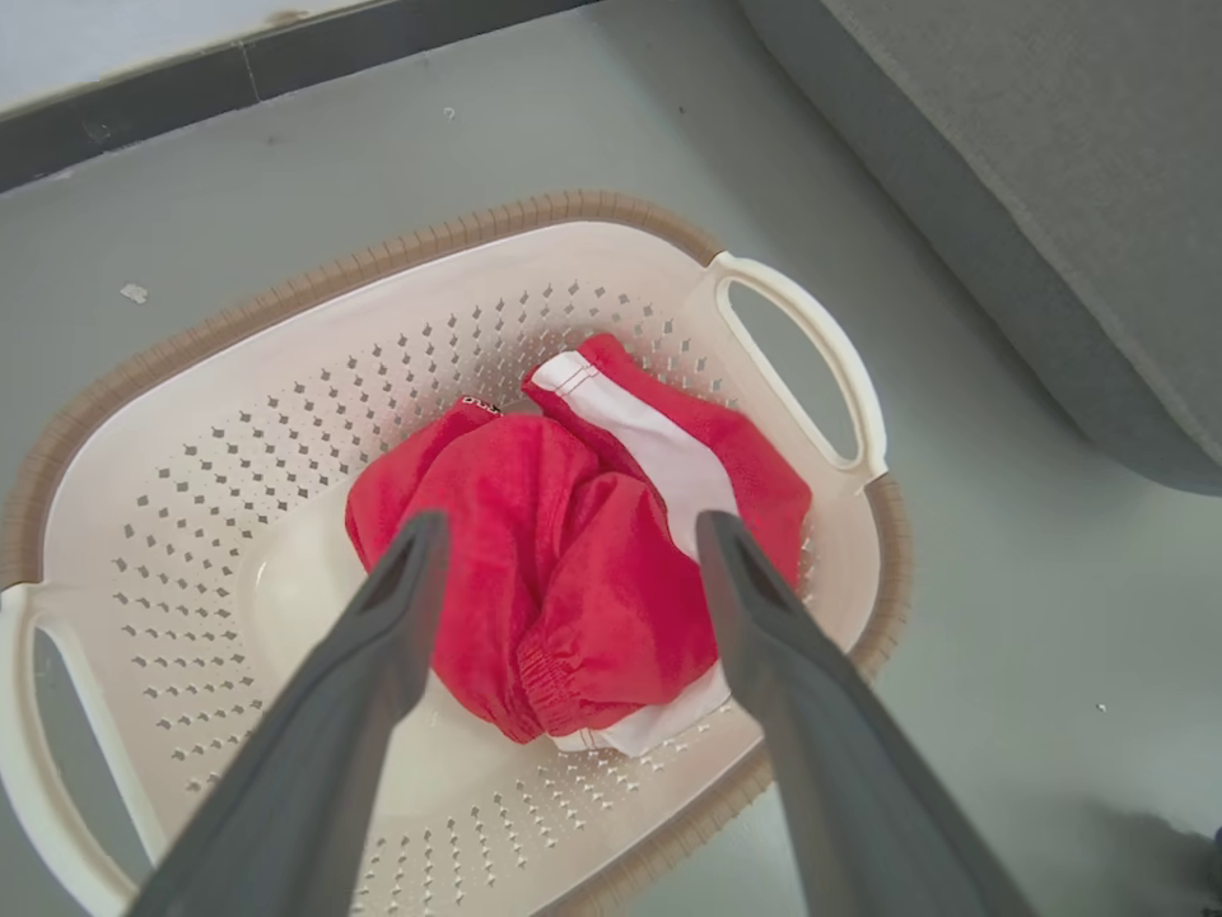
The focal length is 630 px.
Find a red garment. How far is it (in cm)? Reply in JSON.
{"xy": [573, 641], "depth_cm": 26.5}
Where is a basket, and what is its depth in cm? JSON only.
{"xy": [177, 562], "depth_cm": 27.0}
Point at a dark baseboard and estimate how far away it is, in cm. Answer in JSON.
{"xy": [330, 46], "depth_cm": 43.0}
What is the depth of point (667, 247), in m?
0.284
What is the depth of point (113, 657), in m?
0.210
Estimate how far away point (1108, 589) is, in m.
0.436
